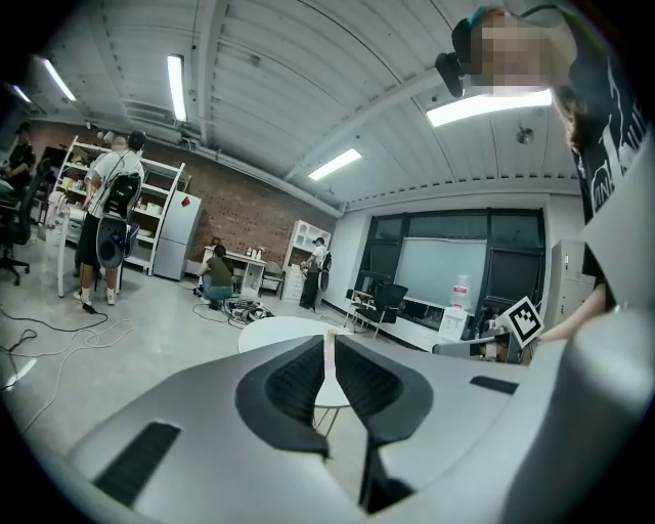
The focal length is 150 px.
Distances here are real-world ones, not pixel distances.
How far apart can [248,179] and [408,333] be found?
14.771 ft

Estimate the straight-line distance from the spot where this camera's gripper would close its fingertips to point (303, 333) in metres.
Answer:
0.566

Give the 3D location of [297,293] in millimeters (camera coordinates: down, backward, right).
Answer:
(710, -3381, -709)

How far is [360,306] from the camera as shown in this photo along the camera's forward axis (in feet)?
8.939

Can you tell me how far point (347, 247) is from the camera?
3950 mm

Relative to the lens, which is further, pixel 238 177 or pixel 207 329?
pixel 238 177

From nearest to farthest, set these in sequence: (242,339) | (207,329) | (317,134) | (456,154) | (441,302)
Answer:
(242,339) < (207,329) < (456,154) < (317,134) < (441,302)

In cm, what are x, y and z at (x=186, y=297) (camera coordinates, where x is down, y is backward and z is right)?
(51.4, -172.9, -203.9)

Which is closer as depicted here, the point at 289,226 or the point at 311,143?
the point at 311,143

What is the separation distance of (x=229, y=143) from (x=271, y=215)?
184.7 centimetres

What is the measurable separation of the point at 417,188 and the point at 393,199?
545mm

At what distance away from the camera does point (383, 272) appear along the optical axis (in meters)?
3.425

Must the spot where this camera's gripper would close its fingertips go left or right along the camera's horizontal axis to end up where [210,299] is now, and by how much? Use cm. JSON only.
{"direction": "left", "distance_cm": 164.6}

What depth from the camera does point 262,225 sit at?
11.143 ft

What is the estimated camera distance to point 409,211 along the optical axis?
3107mm

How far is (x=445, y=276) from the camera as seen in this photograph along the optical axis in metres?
2.361

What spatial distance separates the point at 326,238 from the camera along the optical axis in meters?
4.188

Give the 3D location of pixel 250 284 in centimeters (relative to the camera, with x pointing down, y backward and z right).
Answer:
(49.8, -319.1, -174.3)

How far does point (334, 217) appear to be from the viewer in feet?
14.965

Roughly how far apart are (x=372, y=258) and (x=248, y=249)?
2948mm

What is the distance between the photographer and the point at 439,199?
2337mm

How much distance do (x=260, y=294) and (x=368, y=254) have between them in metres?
2.731

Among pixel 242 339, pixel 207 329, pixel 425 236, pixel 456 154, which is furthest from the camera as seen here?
pixel 425 236

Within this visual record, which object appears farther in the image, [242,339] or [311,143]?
[311,143]

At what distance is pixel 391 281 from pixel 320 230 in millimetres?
2165

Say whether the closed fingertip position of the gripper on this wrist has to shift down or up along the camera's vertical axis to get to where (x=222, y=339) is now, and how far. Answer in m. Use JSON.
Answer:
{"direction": "down", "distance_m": 0.709}

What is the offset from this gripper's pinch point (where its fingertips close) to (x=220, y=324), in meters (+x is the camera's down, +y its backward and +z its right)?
(0.670, -1.369, -1.241)
